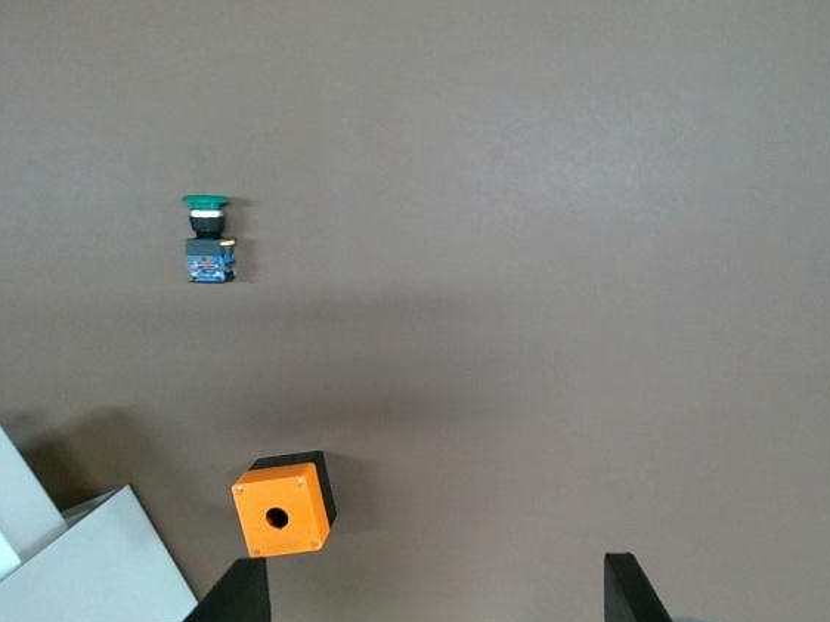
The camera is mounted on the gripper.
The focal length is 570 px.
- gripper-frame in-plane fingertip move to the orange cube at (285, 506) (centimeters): 16.3 left, 12.2 down
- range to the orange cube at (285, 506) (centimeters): 53.4
